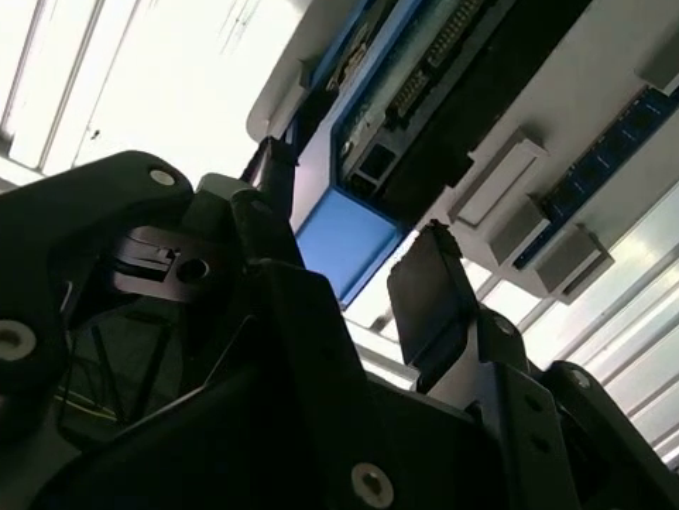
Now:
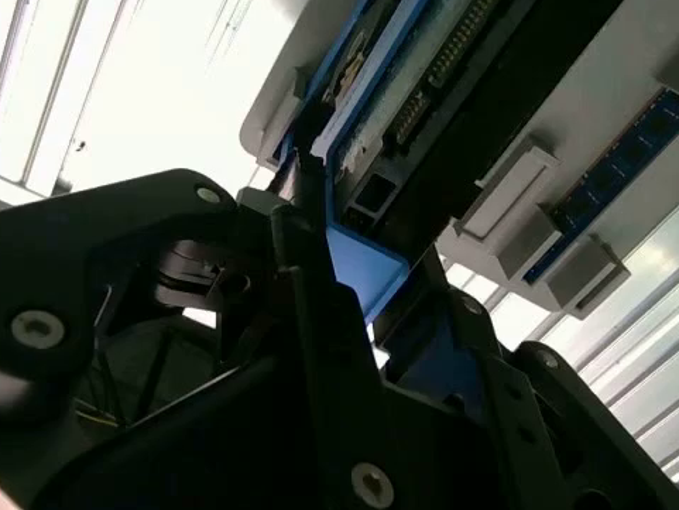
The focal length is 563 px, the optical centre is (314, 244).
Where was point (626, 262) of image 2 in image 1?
[611, 251]
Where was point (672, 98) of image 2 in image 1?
[654, 94]
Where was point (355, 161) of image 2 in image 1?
[359, 135]
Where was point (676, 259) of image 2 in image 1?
[659, 250]
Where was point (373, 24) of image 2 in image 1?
[375, 17]
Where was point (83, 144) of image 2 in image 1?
[98, 133]
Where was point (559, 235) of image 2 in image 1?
[547, 223]
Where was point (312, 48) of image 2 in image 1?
[317, 41]
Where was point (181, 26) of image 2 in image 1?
[193, 21]
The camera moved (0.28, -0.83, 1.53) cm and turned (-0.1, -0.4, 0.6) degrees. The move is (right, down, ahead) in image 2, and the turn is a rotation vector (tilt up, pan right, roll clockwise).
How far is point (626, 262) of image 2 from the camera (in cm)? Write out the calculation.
In image 1: (611, 251)
Lens distortion: small
Without the rotation = (611, 251) rotated by (0.1, 0.4, -0.6) degrees = (616, 247)
Disparity in y = 247 − 262 = -15 px
Pixels from centre = 247 − 244 = 3 px
Depth = (focal length × move down − pixels from centre × move ahead) / disparity = (563 × (-0.83) − 3 × 1.53) / (-15) = (-467.29 − 4.59) / (-15) = -471.88 / (-15) = 31.5 cm
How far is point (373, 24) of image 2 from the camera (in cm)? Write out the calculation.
In image 1: (375, 17)
Lens distortion: small
Without the rotation = (375, 17) rotated by (0.1, 0.4, -0.6) degrees = (377, 15)
Disparity in y = 15 − 24 = -9 px, too small to triangulate
Depth ≈ 17.7 cm
